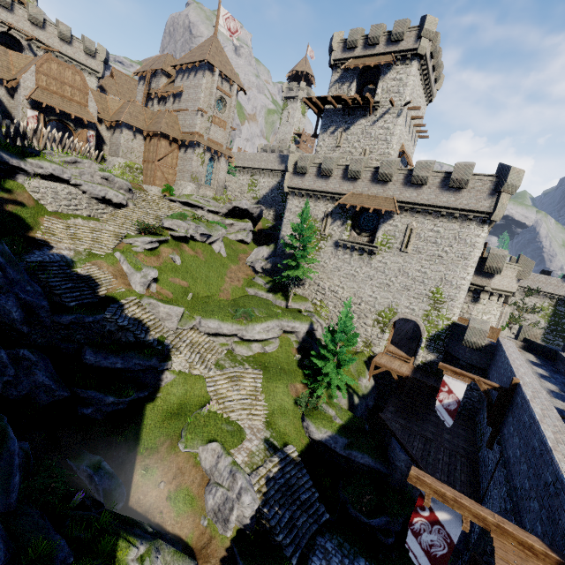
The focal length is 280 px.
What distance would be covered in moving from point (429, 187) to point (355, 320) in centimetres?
1380

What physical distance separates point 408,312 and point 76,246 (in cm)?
2862

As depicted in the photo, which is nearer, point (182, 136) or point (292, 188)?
point (292, 188)

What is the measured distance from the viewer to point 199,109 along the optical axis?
35000 mm

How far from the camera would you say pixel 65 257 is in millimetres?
20016

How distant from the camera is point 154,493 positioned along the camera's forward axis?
14.6 m

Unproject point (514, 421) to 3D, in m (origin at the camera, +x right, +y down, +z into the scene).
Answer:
(10.38, 6.23, 12.66)

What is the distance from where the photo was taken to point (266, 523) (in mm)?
14039

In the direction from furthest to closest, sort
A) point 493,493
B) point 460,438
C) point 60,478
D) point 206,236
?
point 206,236 > point 460,438 > point 493,493 > point 60,478

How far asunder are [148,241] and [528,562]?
27.0 meters

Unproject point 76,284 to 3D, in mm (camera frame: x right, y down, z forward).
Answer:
(-13625, 146, 18672)

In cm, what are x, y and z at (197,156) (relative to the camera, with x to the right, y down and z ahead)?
(-1099, -1623, 3644)

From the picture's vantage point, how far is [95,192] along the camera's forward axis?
25781mm

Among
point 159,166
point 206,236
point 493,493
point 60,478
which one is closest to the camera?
point 60,478

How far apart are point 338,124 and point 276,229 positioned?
1745 centimetres

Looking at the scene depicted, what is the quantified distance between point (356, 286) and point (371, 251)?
3.83 metres

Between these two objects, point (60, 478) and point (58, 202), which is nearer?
point (60, 478)

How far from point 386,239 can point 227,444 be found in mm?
21612

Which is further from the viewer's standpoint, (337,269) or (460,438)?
(337,269)

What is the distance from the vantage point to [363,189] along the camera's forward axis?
90.4 feet

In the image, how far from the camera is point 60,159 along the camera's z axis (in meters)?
24.0

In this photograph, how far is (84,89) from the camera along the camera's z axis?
2994 centimetres

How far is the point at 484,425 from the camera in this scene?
19766 millimetres
